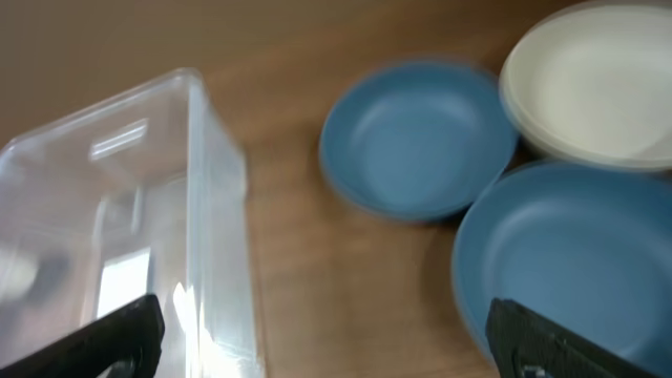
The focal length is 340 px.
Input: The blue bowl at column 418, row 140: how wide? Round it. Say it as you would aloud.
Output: Nineteen centimetres
